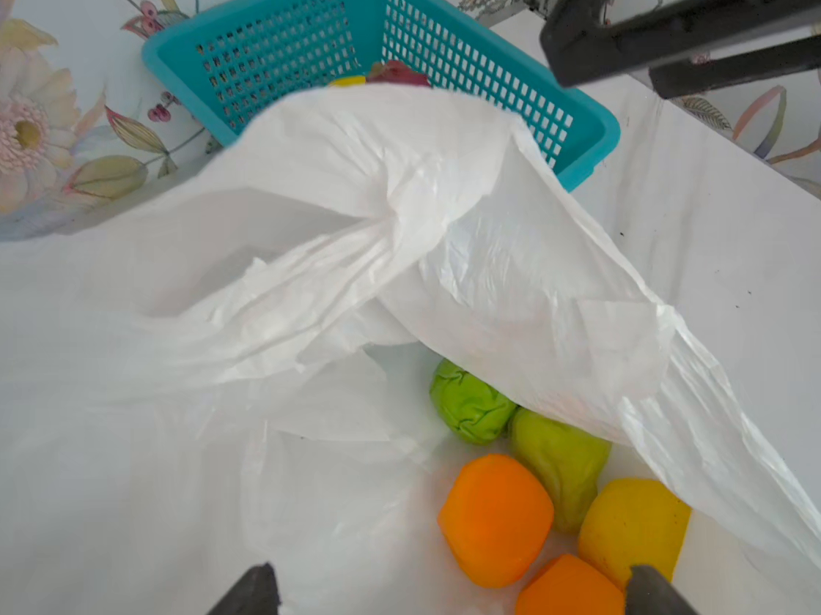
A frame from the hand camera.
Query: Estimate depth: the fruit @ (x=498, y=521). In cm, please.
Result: 30.5
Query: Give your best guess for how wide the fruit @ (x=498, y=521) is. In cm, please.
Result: 6.5
